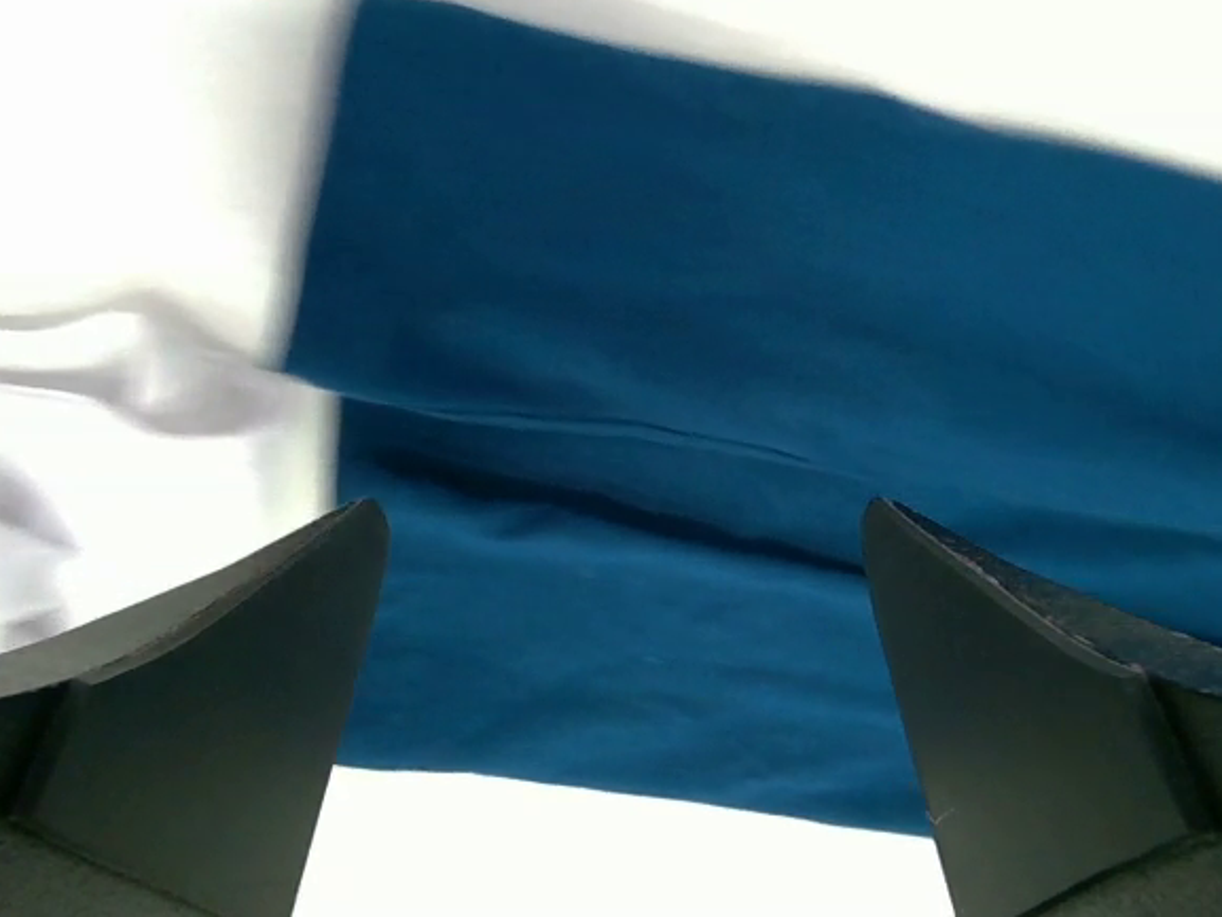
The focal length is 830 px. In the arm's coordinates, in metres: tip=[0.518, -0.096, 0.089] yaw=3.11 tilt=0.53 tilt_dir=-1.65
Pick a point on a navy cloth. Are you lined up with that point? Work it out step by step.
Navy cloth: pixel (647, 312)
Spot straight below the gripper: (596, 381)
Gap right in the picture ≈ 0.012 m
Gap up in the picture ≈ 0.017 m
Picture right, in the arm's axes = (cos(yaw), sin(yaw)) = (cos(3.11), sin(3.11)) = (-1.000, 0.032)
Picture up, in the arm's axes = (-sin(yaw), cos(yaw)) = (-0.032, -1.000)
Move = gap right * picture right + gap up * picture up = 0.012 * (-1.000, 0.032) + 0.017 * (-0.032, -1.000) = (-0.013, -0.017) m
New position = tip + move = (0.518, -0.096) + (-0.013, -0.017) = (0.505, -0.113) m
Length of the move = sqrt((-0.013)^2 + (-0.017)^2) = 0.021 m
Lined up (within 0.02 m)? 0.021 >= 0.02, so no
